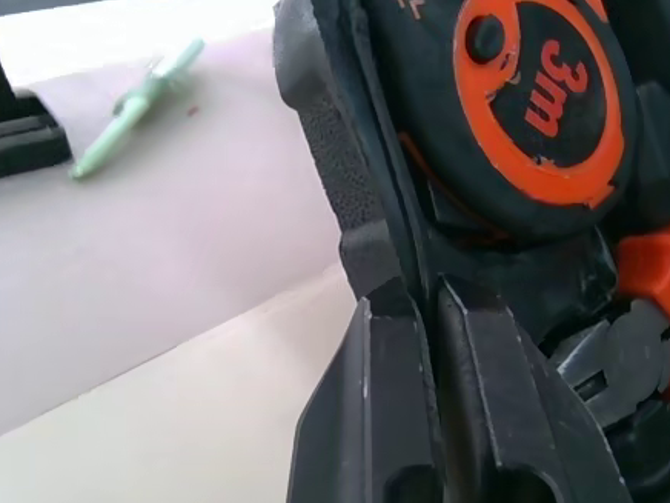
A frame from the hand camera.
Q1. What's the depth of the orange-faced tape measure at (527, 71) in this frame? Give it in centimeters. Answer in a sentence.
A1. The depth of the orange-faced tape measure at (527, 71) is 10.9 cm.

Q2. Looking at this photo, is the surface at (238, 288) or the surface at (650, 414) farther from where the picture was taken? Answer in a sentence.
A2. Between the surface at (238, 288) and the surface at (650, 414), the one lying at greater depth is the surface at (238, 288).

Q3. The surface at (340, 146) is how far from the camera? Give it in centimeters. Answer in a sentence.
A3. In this image, the depth of the surface at (340, 146) is roughly 9.7 cm.

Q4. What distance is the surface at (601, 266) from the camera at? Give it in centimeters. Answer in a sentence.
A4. In camera coordinates, the surface at (601, 266) has a depth of 12.3 cm.

